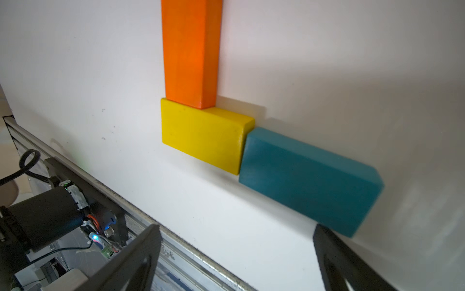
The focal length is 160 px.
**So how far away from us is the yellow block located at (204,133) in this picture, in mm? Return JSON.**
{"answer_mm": 96}

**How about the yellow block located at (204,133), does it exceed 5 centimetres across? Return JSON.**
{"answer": false}

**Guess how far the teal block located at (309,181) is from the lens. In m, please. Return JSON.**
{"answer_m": 0.076}

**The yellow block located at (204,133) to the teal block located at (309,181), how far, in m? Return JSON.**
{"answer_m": 0.060}

